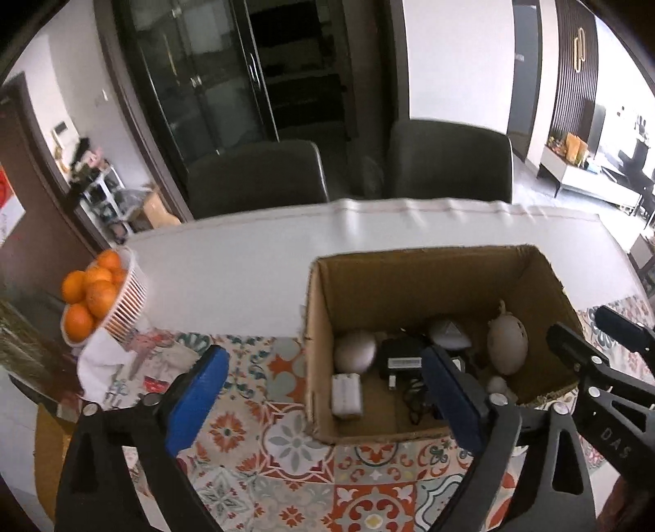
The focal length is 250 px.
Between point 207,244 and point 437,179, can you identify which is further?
point 437,179

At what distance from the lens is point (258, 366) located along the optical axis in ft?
1.051

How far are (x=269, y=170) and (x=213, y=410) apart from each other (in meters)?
0.491

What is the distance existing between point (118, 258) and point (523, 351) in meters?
0.739

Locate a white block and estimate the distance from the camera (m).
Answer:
(347,394), 0.230 m

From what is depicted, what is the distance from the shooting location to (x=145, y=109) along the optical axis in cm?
97.8

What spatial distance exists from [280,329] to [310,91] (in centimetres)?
300.1

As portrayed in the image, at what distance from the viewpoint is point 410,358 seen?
255 mm

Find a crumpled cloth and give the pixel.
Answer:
[100, 363]

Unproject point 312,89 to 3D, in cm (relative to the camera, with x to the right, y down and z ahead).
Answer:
(-13.7, -219.1, 232.0)

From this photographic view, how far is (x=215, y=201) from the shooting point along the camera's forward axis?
1.903 ft

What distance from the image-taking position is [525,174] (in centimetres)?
183.2

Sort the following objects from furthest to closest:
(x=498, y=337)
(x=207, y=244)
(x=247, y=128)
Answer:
1. (x=247, y=128)
2. (x=207, y=244)
3. (x=498, y=337)

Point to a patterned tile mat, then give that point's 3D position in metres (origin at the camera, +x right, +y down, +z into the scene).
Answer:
(286,470), at (-0.045, 0.225, 0.230)

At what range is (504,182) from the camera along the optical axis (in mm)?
554

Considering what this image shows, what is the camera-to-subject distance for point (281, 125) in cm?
268.0

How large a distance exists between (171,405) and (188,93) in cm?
160.0

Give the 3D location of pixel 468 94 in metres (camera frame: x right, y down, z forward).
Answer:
(0.729, -0.929, 0.860)

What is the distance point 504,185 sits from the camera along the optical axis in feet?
1.834

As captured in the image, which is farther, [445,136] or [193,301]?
[445,136]

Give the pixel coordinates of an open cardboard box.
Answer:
[324, 326]
